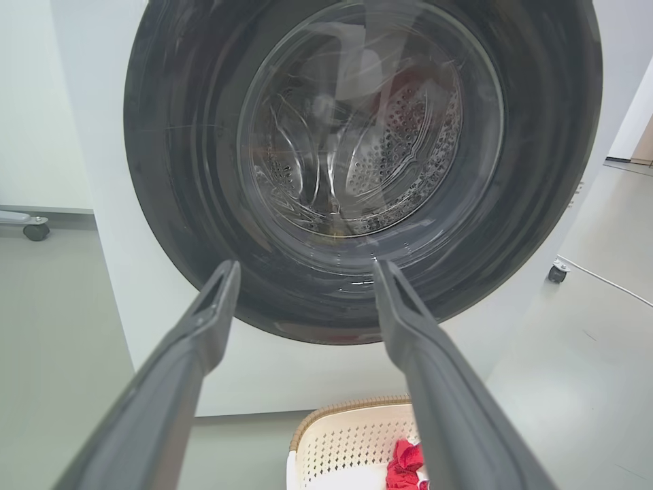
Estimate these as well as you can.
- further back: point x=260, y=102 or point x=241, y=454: point x=241, y=454
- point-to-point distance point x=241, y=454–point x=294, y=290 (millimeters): 304
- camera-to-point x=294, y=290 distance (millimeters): 442
